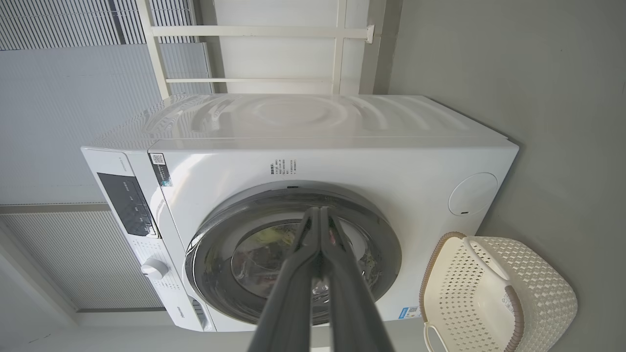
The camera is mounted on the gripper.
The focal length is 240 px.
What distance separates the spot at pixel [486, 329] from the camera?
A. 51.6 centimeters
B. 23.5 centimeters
A
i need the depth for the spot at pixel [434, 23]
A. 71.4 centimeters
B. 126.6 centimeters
A
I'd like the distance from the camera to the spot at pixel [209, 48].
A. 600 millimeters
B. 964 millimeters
B
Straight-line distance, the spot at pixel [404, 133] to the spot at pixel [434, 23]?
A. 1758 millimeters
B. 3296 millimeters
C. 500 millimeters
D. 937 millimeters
C
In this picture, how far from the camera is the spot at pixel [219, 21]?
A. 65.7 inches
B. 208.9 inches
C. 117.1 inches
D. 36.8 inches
D
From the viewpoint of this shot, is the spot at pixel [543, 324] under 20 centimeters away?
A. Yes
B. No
B
